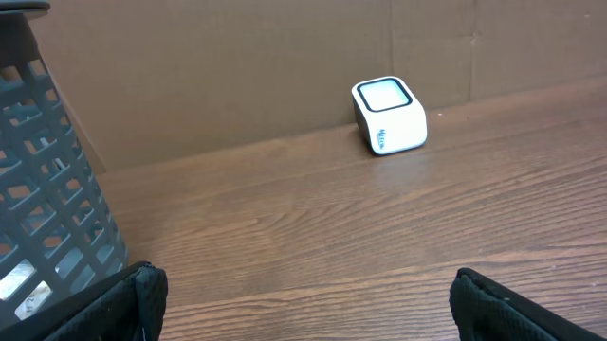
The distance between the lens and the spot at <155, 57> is 57.8 centimetres.
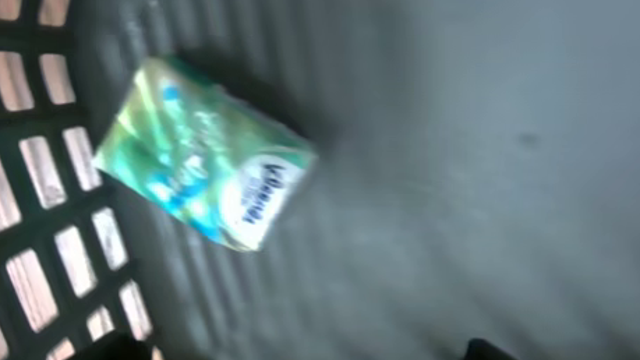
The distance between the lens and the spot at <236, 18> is 19.2 centimetres.
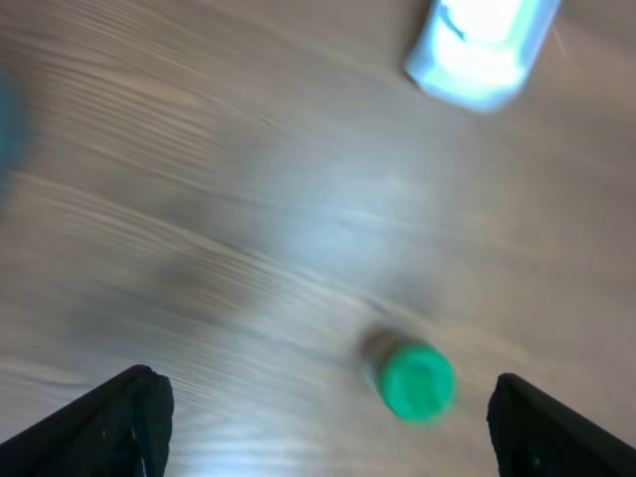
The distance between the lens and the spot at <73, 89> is 39.6 centimetres.
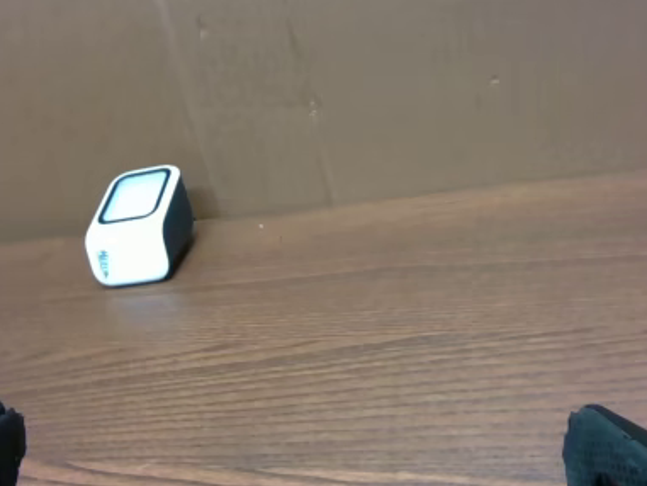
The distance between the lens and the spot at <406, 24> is 54.9 centimetres.
